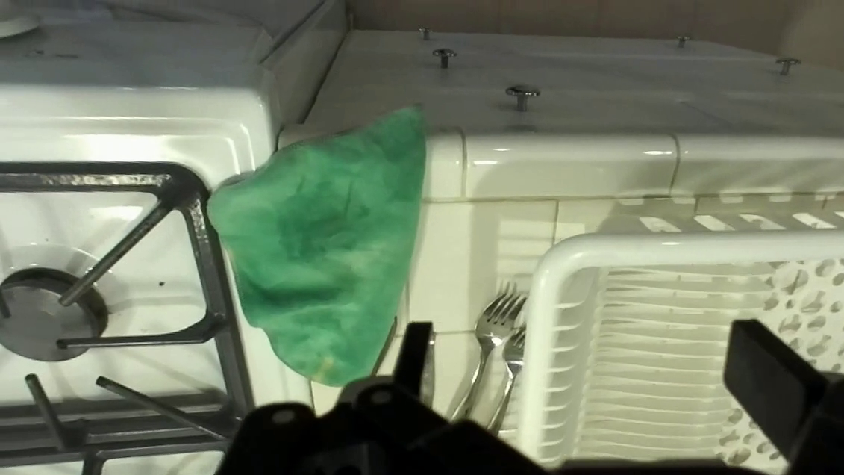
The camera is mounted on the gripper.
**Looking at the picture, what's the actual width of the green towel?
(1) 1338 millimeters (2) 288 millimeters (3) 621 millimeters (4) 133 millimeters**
4

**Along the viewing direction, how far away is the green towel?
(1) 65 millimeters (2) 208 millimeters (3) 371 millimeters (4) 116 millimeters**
3

